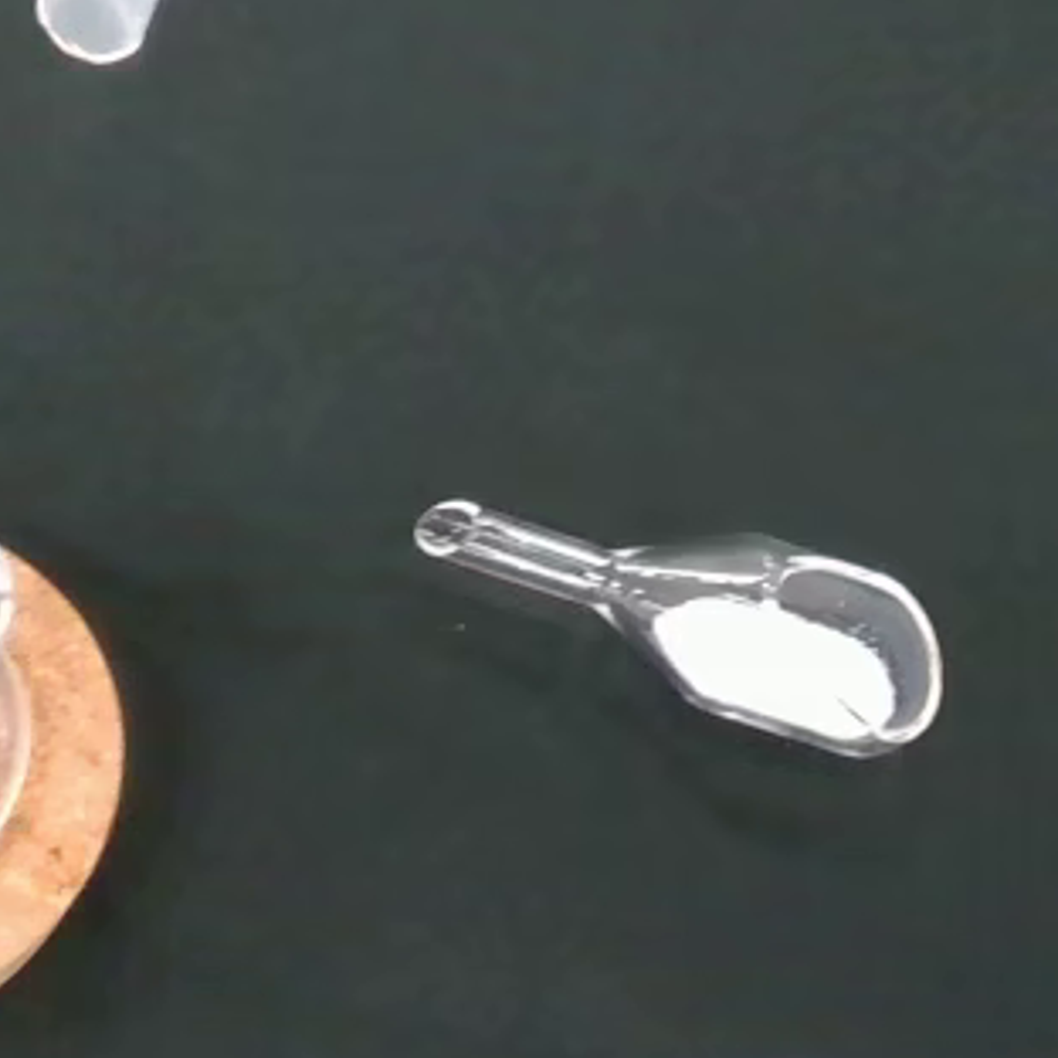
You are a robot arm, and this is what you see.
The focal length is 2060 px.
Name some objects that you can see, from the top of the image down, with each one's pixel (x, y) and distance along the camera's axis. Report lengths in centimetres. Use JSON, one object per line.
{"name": "glass weighing scoop", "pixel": [771, 635], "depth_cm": 39.8}
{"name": "white powder", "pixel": [771, 662], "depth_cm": 39.9}

